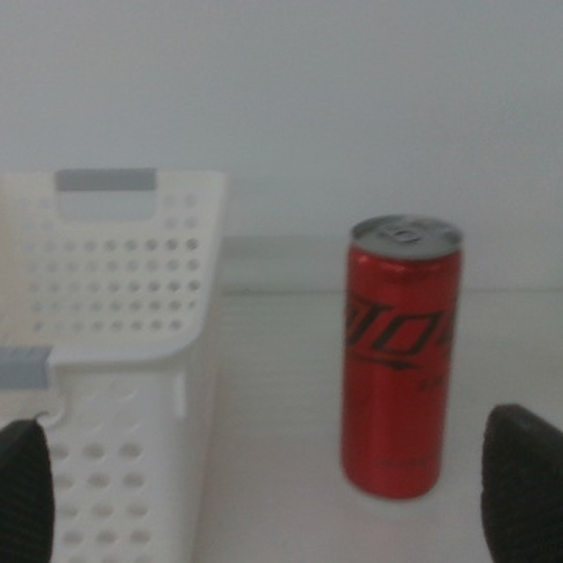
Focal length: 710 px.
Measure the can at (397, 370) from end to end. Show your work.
Real size ≈ 15.0 cm
Edge pixels: (390, 497), (406, 215)
Size in pixels = sqrt((406 - 390)^2 + (497 - 215)^2) = 282 px
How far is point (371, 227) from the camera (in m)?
0.354
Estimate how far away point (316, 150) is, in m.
0.594
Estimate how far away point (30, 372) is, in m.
0.256
